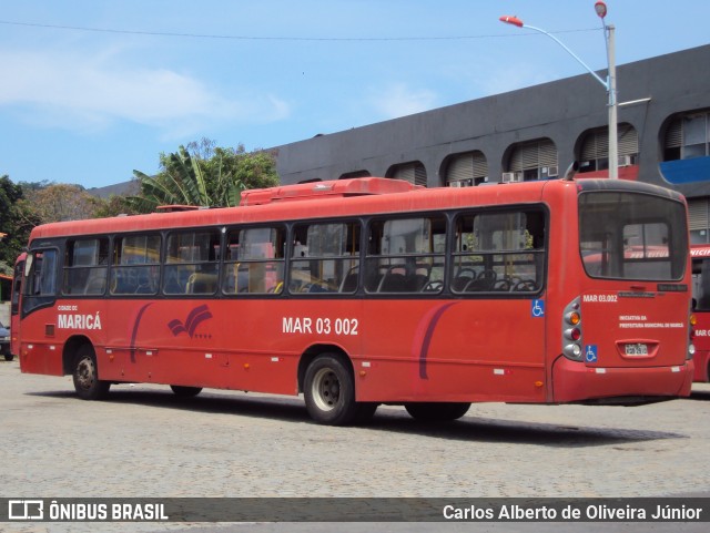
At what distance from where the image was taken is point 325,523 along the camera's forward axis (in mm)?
7953

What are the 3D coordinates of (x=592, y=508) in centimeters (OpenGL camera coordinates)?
(181, -184, -863)

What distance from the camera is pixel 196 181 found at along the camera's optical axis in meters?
41.7

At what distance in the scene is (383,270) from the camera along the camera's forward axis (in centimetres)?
1455

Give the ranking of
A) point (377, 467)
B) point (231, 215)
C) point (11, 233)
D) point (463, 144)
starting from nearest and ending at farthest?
1. point (377, 467)
2. point (231, 215)
3. point (463, 144)
4. point (11, 233)

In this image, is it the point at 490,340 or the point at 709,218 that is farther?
the point at 709,218

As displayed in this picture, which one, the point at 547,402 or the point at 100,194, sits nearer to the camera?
the point at 547,402

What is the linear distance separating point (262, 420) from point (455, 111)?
27035 millimetres

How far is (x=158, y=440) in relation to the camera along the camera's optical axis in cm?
1296

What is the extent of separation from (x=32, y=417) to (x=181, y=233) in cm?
369

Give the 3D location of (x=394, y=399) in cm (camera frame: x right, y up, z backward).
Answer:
(49, -166, -1419)

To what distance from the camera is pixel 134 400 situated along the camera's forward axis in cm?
1942

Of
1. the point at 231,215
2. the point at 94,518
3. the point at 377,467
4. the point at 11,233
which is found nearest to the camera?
the point at 94,518

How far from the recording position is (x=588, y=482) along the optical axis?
9.95 metres

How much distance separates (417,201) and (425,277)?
3.26 ft

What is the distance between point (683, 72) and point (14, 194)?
157 feet

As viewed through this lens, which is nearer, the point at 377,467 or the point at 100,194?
the point at 377,467

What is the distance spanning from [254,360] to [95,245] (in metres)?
4.66

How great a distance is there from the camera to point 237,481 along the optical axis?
9883 millimetres

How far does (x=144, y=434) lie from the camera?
13562 mm

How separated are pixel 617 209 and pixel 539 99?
2502cm

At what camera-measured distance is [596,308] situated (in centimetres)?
1272

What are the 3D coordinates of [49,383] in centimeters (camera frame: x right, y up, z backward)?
(-646, -248, -2400)
